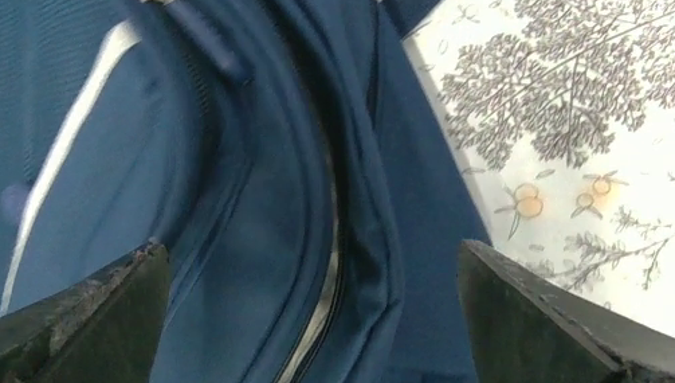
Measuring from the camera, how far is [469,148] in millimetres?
269

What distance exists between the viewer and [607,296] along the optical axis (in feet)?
0.813

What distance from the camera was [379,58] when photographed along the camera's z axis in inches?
9.69

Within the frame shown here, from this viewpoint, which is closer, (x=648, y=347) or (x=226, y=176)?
(x=648, y=347)

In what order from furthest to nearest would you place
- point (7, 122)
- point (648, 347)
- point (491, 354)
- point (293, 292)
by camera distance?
point (7, 122)
point (293, 292)
point (491, 354)
point (648, 347)

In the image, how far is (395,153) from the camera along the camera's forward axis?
0.818 feet

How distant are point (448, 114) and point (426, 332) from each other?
101mm

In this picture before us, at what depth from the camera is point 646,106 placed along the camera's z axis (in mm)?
244

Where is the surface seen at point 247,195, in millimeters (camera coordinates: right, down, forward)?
(-28, 1, 182)

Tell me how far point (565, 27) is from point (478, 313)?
171 mm

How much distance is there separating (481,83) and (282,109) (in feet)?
0.392

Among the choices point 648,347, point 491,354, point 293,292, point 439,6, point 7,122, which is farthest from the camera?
point 439,6

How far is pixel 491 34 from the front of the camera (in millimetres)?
266

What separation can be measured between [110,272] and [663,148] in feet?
0.726

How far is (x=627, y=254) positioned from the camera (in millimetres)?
245

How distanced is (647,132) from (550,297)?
17.2 cm

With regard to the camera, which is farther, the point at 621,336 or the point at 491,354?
the point at 491,354

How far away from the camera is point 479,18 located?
0.878ft

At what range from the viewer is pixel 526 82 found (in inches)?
10.25

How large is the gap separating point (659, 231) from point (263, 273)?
0.545ft

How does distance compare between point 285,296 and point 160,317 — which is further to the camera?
point 285,296

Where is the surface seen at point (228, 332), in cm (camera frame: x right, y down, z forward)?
(-3.4, 4.4, 18.2)

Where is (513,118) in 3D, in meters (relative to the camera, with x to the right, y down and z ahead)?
(0.078, -0.032, 0.262)
